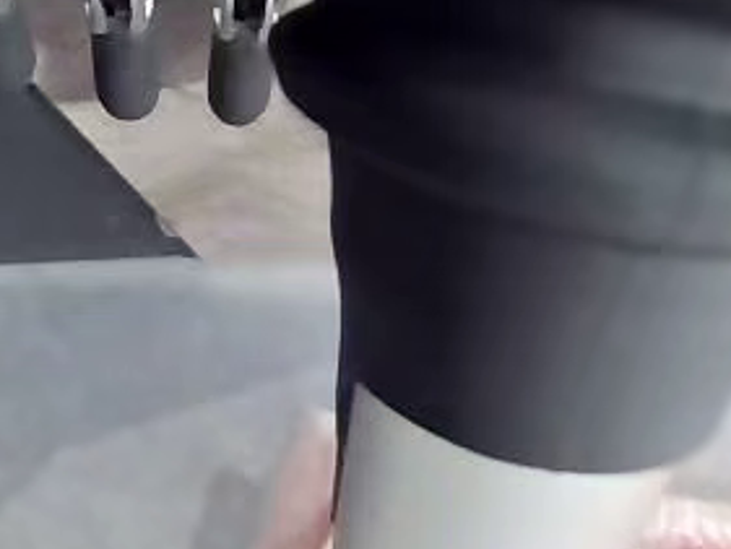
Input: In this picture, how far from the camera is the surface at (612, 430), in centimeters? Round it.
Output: 7
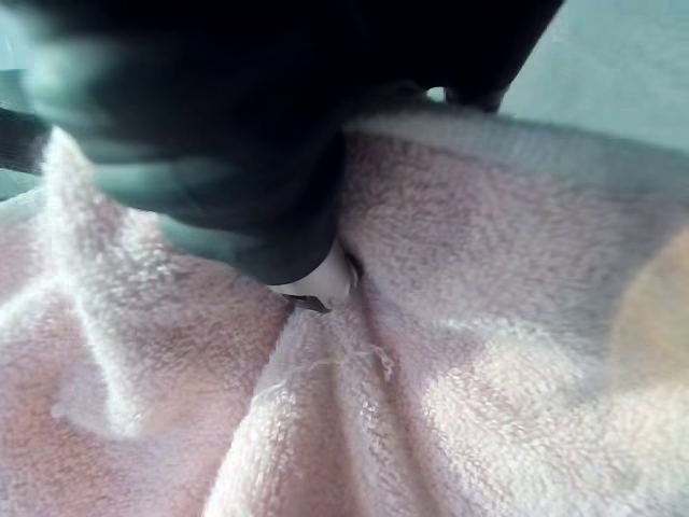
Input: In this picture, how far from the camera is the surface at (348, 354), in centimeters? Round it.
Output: 9
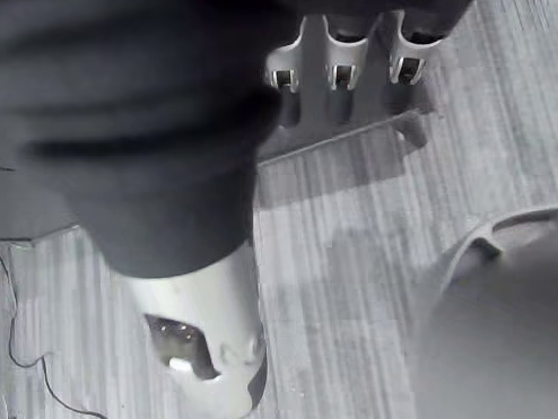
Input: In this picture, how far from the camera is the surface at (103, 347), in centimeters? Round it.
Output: 99
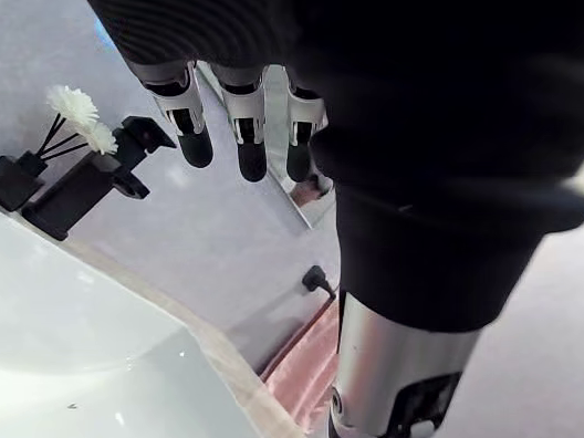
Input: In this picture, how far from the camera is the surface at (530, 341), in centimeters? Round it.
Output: 100
